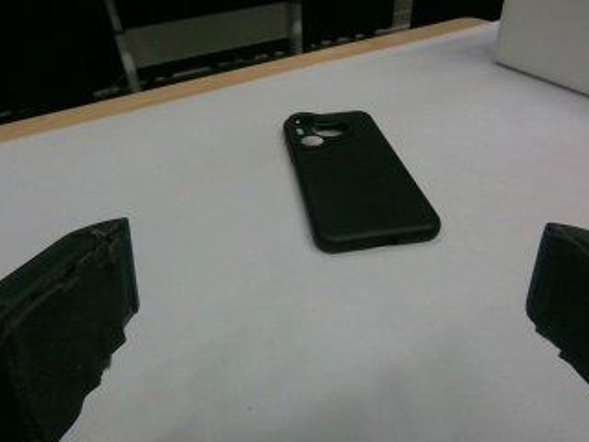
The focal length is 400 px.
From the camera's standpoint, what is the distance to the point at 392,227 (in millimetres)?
235

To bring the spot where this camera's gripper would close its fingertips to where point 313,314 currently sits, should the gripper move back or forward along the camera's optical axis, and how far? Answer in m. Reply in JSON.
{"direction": "forward", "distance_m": 0.088}

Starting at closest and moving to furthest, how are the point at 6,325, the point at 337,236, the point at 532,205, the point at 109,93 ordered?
the point at 6,325 < the point at 337,236 < the point at 532,205 < the point at 109,93

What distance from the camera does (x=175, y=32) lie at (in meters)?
1.60

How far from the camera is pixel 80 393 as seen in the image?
73mm

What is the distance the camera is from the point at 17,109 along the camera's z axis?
1.72 metres

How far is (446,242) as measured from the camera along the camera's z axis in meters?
0.24

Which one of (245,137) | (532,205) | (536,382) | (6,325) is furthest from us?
(245,137)

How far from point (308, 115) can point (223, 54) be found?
1697 mm

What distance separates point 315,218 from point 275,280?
0.160 ft

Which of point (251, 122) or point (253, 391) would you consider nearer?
point (253, 391)

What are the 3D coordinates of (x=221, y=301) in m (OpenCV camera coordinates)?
(-0.038, 0.042, 0.210)

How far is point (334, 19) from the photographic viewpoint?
2.13 metres

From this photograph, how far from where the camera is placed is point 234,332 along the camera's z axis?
0.637 feet

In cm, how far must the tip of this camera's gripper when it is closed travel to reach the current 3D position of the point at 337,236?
11.8

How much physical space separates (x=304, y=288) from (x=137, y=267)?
9.8 centimetres

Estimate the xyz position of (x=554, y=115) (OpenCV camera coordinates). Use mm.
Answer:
(233, -95, 356)

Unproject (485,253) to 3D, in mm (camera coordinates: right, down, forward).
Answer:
(110, 19, 229)

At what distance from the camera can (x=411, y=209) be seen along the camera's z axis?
247 millimetres

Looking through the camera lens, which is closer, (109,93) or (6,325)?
(6,325)

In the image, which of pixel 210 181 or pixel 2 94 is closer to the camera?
pixel 210 181

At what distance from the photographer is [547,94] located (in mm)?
389

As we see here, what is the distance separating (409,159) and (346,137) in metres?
0.05

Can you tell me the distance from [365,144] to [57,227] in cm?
22.3

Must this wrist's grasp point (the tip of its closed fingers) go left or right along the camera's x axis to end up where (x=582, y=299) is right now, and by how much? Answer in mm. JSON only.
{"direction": "right", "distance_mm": 45}

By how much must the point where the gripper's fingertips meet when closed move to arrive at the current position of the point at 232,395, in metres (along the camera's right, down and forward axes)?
(-0.036, 0.067, 0.057)

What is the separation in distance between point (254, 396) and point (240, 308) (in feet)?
0.16
